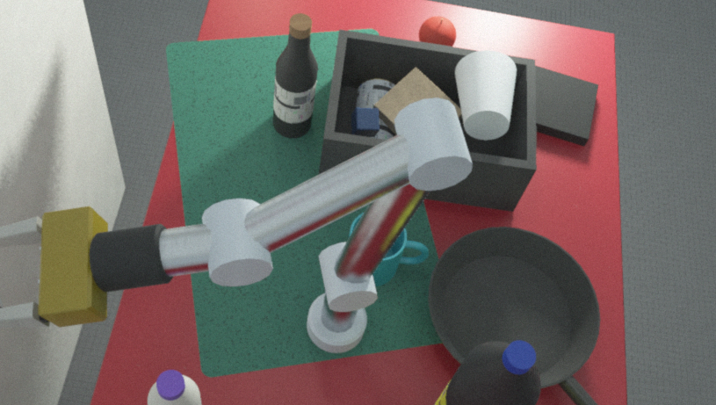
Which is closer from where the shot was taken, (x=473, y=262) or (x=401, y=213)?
(x=401, y=213)

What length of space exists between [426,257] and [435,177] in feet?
1.344

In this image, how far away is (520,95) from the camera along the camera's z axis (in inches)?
51.49

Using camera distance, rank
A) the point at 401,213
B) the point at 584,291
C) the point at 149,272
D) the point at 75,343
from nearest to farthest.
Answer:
the point at 149,272
the point at 401,213
the point at 584,291
the point at 75,343

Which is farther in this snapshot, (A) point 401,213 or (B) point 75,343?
(B) point 75,343

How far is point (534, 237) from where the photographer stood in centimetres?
123.8

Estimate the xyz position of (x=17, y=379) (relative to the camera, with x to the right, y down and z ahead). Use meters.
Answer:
(-0.644, 0.335, 1.626)

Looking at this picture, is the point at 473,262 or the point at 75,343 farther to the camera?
the point at 75,343

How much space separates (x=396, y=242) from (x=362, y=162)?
16.76 inches

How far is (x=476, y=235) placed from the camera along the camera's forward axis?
1228mm

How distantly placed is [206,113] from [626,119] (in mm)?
1588

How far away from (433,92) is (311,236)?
10.96 inches

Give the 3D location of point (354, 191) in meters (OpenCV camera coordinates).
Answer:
(-0.003, -0.011, 0.800)

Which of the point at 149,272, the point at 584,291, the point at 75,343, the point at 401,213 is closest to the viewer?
the point at 149,272

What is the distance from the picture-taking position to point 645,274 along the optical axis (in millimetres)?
2279

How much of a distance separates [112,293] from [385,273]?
3.616 feet

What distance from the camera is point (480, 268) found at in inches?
48.99

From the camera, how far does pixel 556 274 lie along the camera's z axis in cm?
124.2

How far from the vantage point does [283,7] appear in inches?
57.28

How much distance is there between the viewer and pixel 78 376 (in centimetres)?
197.0

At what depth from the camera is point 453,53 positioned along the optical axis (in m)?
1.290

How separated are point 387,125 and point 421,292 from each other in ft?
0.827

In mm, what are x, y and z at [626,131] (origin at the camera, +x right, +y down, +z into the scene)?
(785, -208, 2513)
